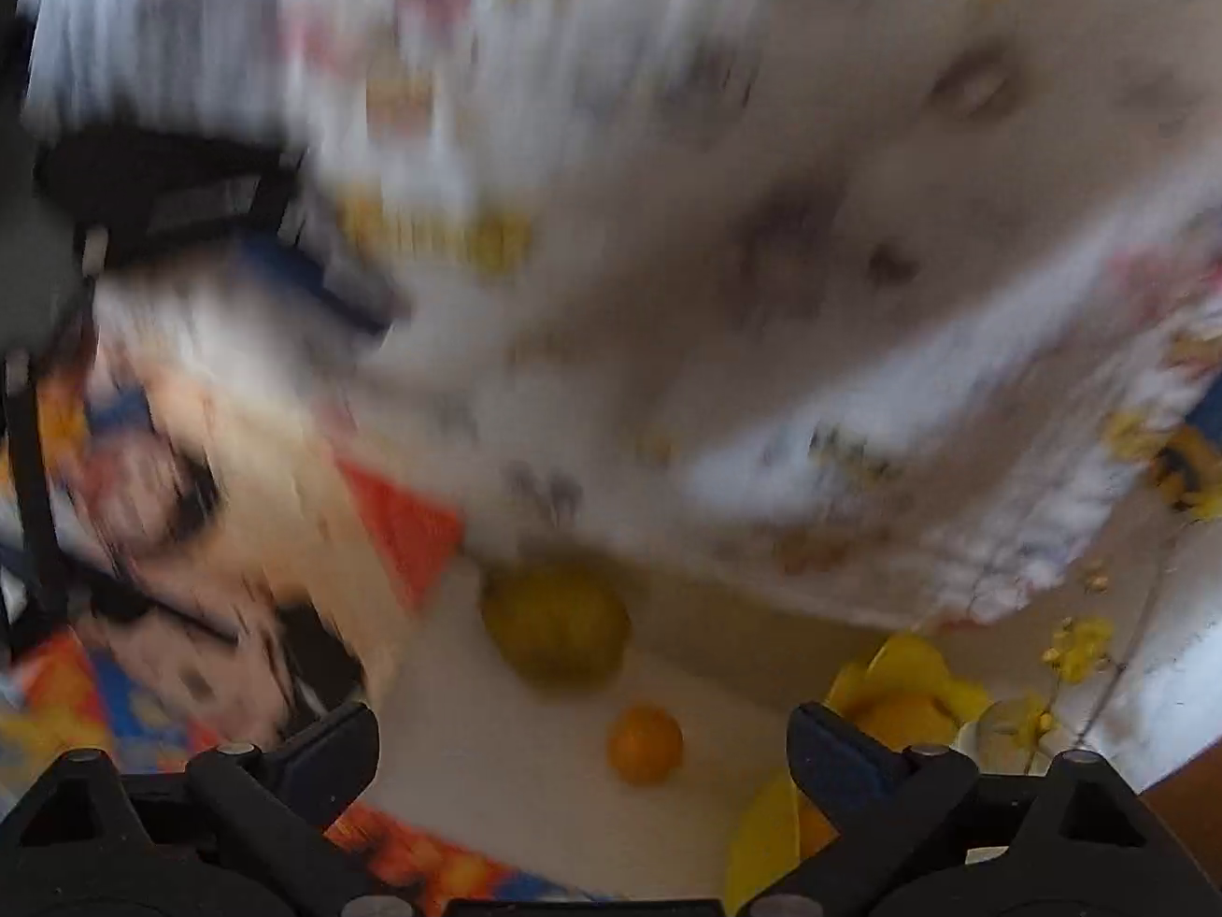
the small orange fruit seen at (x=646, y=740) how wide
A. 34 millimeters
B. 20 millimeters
A. 34 millimeters
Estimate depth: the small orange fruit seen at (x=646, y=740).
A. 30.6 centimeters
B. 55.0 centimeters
A. 30.6 centimeters
